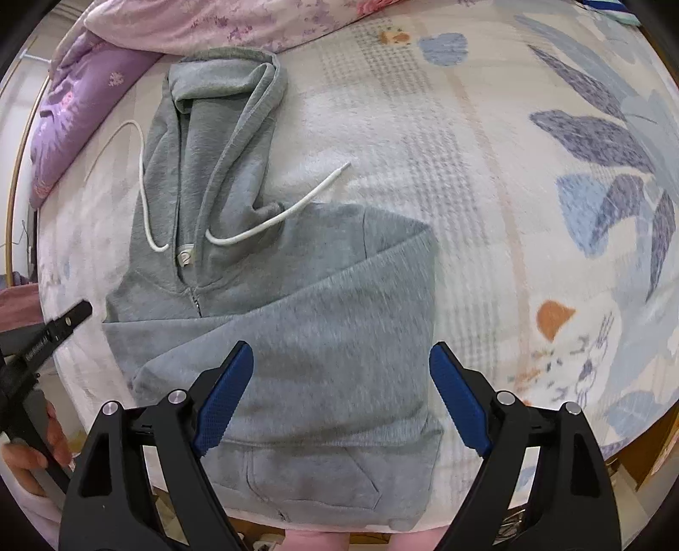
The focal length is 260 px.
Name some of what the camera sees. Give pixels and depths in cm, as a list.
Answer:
- grey zip-up fleece hoodie (271, 322): 21.5 cm

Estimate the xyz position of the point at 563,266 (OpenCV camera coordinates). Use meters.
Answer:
(0.206, -0.009, 0.173)

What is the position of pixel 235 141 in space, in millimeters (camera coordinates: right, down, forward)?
(-94, -121, 200)

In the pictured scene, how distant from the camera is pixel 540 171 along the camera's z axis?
0.577ft

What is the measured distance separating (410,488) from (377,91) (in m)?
0.417

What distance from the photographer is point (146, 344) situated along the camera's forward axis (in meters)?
0.263

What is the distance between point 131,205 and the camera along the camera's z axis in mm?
288

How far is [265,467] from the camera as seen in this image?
9.26 inches

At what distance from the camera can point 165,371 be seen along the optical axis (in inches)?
9.74

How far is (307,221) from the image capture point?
21.7 cm

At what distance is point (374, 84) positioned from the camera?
0.682ft

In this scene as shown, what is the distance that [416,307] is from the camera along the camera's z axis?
0.195m

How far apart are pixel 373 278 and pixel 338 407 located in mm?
116

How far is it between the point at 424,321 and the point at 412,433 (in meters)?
0.106

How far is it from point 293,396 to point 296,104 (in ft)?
0.940
